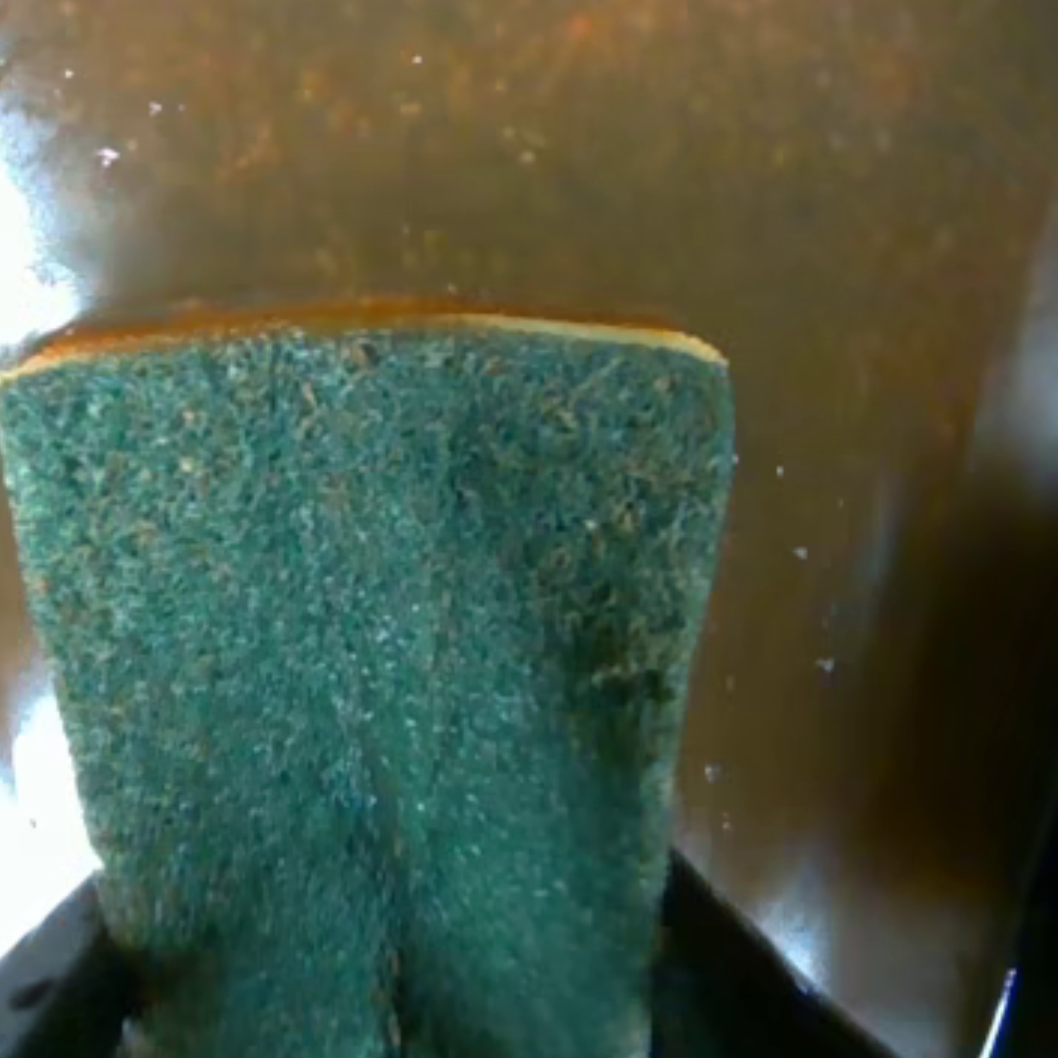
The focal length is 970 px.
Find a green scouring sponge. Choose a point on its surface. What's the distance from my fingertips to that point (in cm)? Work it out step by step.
Where the fingertips would meet: at (396, 878), depth ≈ 9.5 cm
Green scouring sponge: at (375, 653), depth ≈ 7.5 cm
Ahead = object depth − fingertip depth = 7.5 − 9.5 = -2.0 cm
Right of the fingertips ≈ -0.1 cm
Down from the fingertips ≈ -2.5 cm
Total distance = √(ahead² + right² + down²) = √((-2.0)² + (-0.1)² + (-2.5)²) = 3.2 cm
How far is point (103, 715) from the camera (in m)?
0.07
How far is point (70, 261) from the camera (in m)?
0.09
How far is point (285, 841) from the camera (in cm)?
7.8
